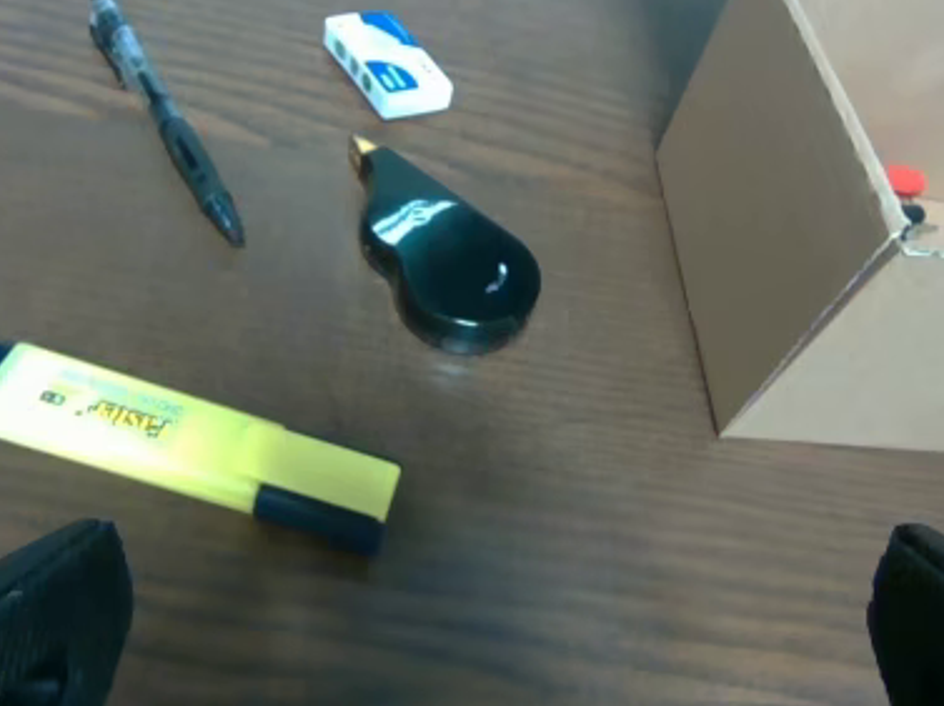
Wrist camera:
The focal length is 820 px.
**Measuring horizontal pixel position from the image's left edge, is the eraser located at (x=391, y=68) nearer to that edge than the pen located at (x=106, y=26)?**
no

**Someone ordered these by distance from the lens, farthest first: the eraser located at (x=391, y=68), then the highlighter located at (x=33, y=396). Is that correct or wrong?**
correct

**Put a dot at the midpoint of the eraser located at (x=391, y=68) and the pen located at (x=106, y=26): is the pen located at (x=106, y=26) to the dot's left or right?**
left

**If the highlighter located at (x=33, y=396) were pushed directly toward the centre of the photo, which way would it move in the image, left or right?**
right

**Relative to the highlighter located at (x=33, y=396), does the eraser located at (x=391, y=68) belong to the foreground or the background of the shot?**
the background

